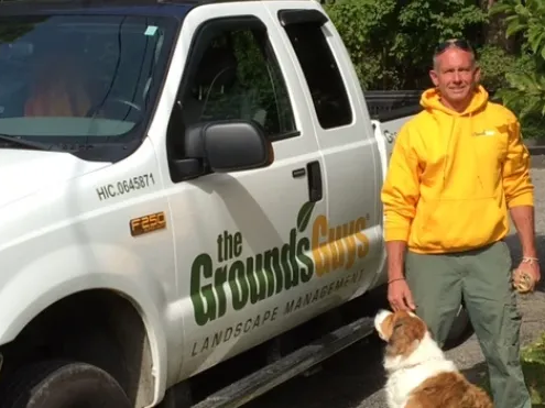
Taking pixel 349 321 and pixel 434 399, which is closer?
pixel 434 399

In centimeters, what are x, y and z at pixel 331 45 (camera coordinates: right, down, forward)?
(31, -84, 575)

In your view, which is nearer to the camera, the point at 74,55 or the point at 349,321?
the point at 74,55

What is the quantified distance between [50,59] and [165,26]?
528mm

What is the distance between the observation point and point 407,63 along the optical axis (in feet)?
69.7

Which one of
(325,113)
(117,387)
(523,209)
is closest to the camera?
(117,387)

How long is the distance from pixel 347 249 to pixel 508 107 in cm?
109

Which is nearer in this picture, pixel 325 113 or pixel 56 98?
pixel 56 98

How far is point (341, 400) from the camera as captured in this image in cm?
598

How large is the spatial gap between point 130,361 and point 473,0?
1770cm

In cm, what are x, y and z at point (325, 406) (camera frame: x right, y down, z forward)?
(29, 110, 591)

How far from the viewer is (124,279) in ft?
13.0

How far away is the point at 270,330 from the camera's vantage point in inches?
196

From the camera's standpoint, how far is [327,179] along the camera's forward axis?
17.3ft

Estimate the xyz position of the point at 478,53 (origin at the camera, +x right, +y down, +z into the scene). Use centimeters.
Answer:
(388, -284, 2048)

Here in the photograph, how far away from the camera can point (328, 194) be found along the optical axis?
5.28 meters

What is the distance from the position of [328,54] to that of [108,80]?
157cm

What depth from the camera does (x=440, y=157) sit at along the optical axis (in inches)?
176

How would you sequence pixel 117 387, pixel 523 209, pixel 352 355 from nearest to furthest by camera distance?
pixel 117 387 < pixel 523 209 < pixel 352 355

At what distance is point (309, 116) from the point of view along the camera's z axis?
529 cm

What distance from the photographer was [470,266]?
4.64 meters

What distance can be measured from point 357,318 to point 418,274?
1813 mm

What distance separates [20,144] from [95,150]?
11.6 inches
